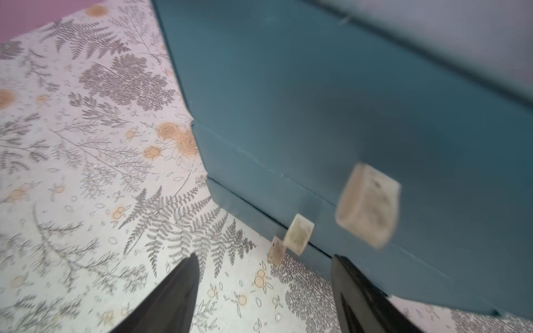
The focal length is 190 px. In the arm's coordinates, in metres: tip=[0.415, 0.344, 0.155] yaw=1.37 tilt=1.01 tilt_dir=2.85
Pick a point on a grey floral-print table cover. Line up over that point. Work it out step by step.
Grey floral-print table cover: at (108, 207)
Where the gripper would land: (246, 278)
Offset right in the picture: about -0.171 m
Offset up in the picture: about 0.067 m
Picture right, in the arm's axes = (cos(yaw), sin(yaw)) = (cos(1.37), sin(1.37)) = (0.199, 0.980)
Picture up, in the arm's axes = (-sin(yaw), cos(yaw)) = (-0.980, 0.199)
Move = offset right * picture right + offset up * picture up = -0.171 * (0.199, 0.980) + 0.067 * (-0.980, 0.199) = (-0.100, -0.154) m
Goal = tip + move = (0.415, 0.344) + (-0.100, -0.154) = (0.315, 0.190) m
Distance to move = sqrt((-0.100)^2 + (-0.154)^2) = 0.184 m
Lined up to begin with (within 0.02 m)? 0.184 >= 0.02, so no
